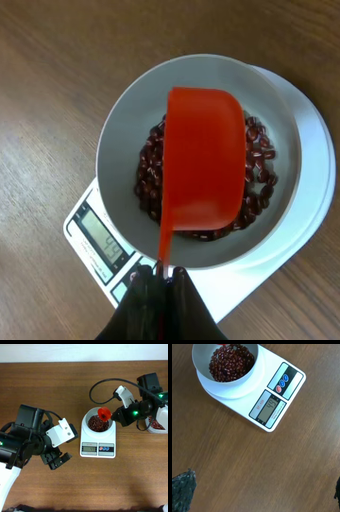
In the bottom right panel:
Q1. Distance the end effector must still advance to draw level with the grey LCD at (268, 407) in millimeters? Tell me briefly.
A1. 240 mm in the pointing direction.

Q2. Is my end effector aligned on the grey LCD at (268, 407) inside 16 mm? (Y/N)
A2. N.

